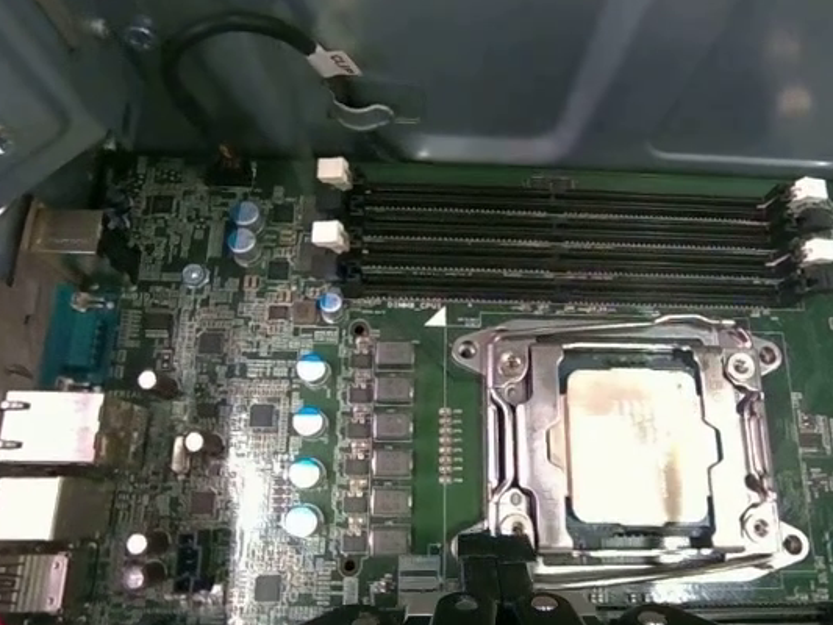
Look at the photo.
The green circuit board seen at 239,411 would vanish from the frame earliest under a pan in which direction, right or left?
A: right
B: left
A
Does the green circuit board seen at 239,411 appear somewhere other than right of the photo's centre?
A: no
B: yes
B
